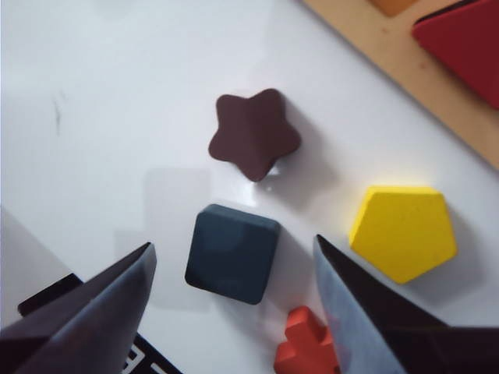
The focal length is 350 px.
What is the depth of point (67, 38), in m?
0.151
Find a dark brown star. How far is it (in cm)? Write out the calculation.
Pixel: (255, 132)
Opposite edges: (208, 152), (287, 118)
Span in the image = sqrt((287 - 208)^2 + (152 - 118)^2) = 86 px
Physical span ≈ 3.2 cm
Distance = focal length * physical span / span in the image = 350 * 3.2 / 86 = 13.0 cm
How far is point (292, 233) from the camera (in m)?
0.148
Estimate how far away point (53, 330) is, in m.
0.066
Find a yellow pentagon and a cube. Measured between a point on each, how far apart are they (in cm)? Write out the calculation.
Yellow pentagon: at (402, 230), depth ≈ 12.5 cm
Cube: at (234, 252), depth ≈ 14.0 cm
Difference in the image plane ≈ 6.1 cm
Depth difference = 14.0 - 12.5 = 1.5 cm
Distance = sqrt(difference in the image plane^2 + depth difference^2) = sqrt(6.1^2 + 1.5^2) = 6.3 cm
